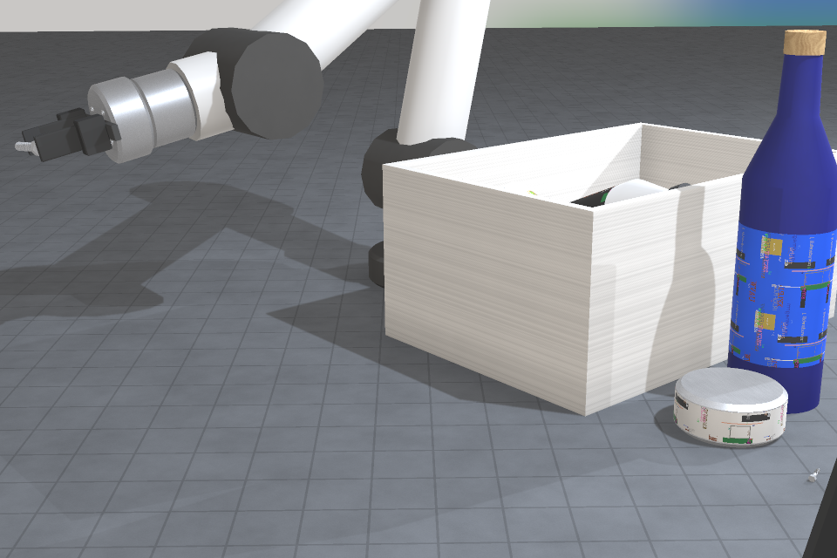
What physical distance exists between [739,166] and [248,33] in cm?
53.1

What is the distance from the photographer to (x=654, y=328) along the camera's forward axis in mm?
920

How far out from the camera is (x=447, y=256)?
979mm

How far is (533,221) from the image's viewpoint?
88.8 cm

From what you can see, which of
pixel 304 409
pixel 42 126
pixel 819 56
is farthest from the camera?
pixel 42 126

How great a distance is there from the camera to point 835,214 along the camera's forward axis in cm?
85.1

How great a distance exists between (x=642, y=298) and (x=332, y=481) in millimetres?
302

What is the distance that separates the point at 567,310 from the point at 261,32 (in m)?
0.387

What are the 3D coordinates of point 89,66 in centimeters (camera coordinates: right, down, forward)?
(-108.8, -70.2, 361.1)

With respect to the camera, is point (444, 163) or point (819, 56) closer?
point (819, 56)

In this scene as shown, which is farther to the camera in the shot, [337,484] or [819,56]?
[819,56]

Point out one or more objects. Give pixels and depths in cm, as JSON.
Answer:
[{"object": "can", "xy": [730, 407], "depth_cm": 81.7}]

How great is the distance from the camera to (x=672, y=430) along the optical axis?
2.815ft

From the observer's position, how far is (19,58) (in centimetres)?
389.4

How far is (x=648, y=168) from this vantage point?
4.110 ft

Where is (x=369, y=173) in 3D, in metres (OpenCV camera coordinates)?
(-0.055, -0.118, 1.226)

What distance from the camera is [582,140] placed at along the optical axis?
118.7 cm

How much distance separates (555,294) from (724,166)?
15.21 inches
